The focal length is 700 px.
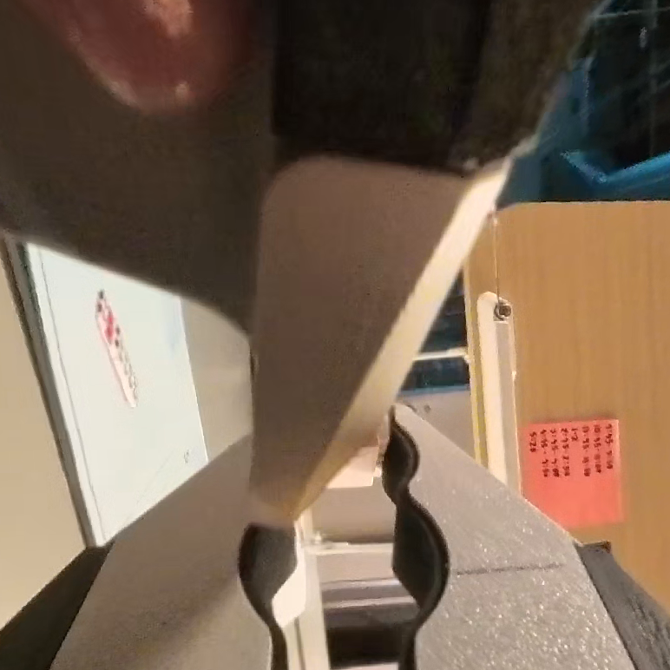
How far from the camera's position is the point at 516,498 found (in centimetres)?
10.1

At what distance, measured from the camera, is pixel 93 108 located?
0.181ft

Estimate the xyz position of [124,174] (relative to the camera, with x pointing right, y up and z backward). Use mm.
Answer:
(-16, 11, -58)

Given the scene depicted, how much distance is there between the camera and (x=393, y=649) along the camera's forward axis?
2897mm

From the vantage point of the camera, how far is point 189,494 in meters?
0.10

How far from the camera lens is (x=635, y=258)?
53.0 cm

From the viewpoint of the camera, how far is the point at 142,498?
0.23 meters

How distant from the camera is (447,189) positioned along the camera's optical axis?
46mm

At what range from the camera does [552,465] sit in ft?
1.62

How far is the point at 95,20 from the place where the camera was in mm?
50
